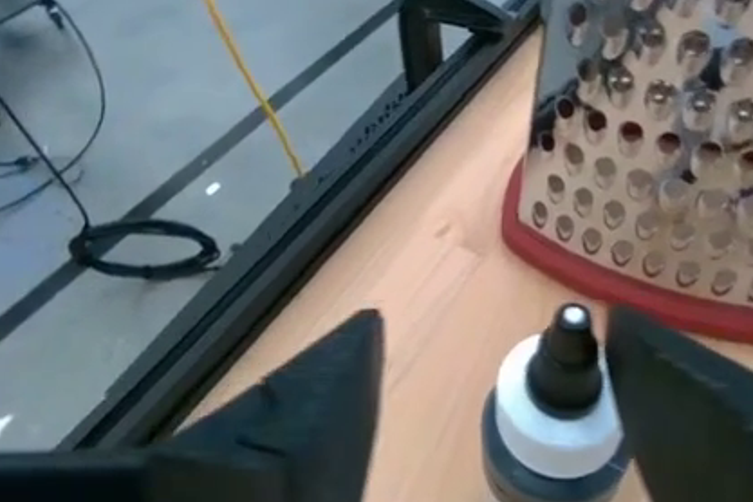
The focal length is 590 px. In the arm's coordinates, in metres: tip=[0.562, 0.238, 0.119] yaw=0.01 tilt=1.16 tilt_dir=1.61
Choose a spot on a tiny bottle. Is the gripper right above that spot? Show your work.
Tiny bottle: at (557, 425)
Going straight down, the gripper lands at: (492, 386)
Offset right in the image ≈ 0.012 m
Offset up in the image ≈ -0.010 m
Image right, in the arm's axes = (cos(yaw), sin(yaw)) = (cos(0.01), sin(0.01)) = (1.000, 0.010)
Image up, in the arm's axes = (-sin(yaw), cos(yaw)) = (-0.010, 1.000)
Move = offset right * image right + offset up * image up = 0.012 * (1.000, 0.010) + (-0.010) * (-0.010, 1.000) = (0.012, -0.010) m
New position = tip + move = (0.562, 0.238) + (0.012, -0.010) = (0.574, 0.228) m
Distance to move = sqrt(0.012^2 + (-0.010)^2) = 0.016 m
Lined up (within 0.02 m)? 0.016 < 0.02, so yes
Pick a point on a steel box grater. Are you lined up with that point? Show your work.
Steel box grater: at (721, 96)
Going straight down, the gripper lands at: (492, 386)
Offset right in the image ≈ 0.075 m
Offset up in the image ≈ 0.087 m
Image right, in the arm's axes = (cos(yaw), sin(yaw)) = (cos(0.01), sin(0.01)) = (1.000, 0.010)
Image up, in the arm's axes = (-sin(yaw), cos(yaw)) = (-0.010, 1.000)
Move = offset right * image right + offset up * image up = 0.075 * (1.000, 0.010) + 0.087 * (-0.010, 1.000) = (0.074, 0.088) m
New position = tip + move = (0.562, 0.238) + (0.074, 0.088) = (0.636, 0.326) m
Distance to move = sqrt(0.074^2 + 0.088^2) = 0.115 m
Lined up (within 0.02 m)? 0.115 >= 0.02, so no
